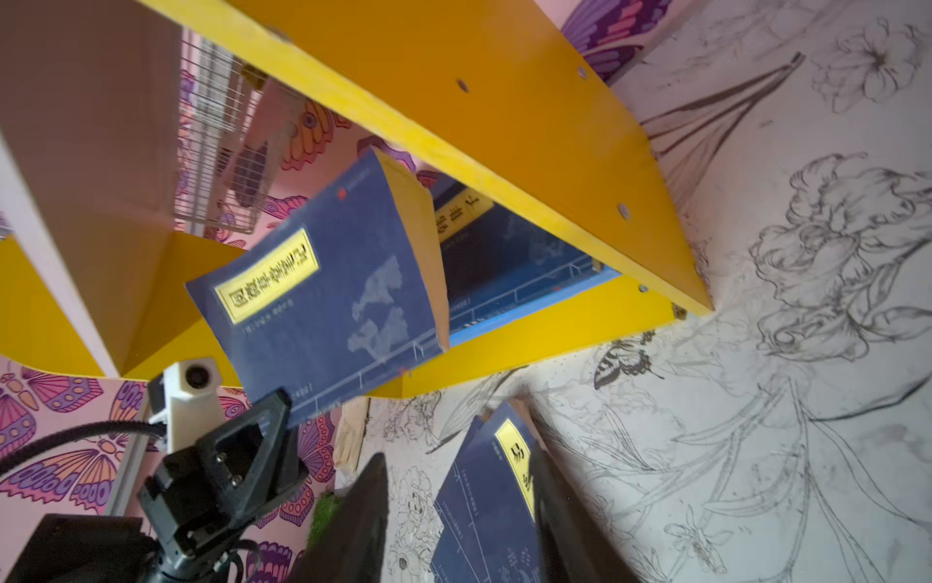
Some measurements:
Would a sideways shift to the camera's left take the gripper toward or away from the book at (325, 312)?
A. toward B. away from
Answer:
A
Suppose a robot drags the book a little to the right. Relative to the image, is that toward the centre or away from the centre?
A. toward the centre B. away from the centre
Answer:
A
